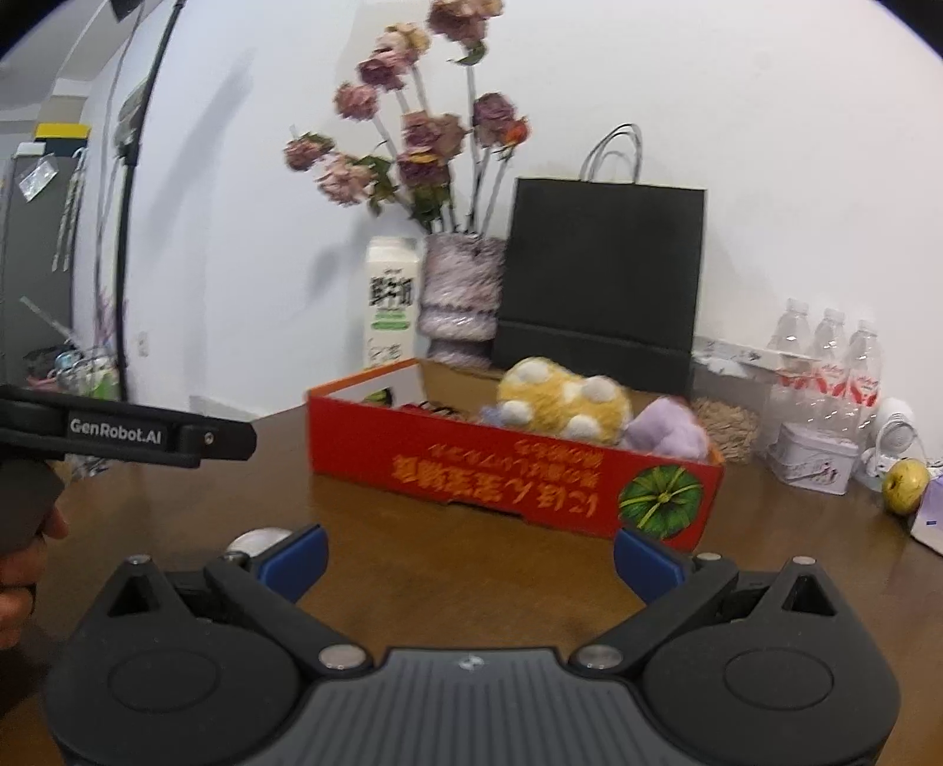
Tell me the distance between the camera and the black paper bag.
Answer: about 49.3cm
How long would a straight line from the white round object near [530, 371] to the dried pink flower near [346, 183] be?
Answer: about 37.6cm
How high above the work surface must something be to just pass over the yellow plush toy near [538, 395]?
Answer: about 10.8cm
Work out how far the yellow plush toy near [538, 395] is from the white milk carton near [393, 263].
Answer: about 35.4cm
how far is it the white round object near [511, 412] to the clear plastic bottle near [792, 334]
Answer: about 44.7cm
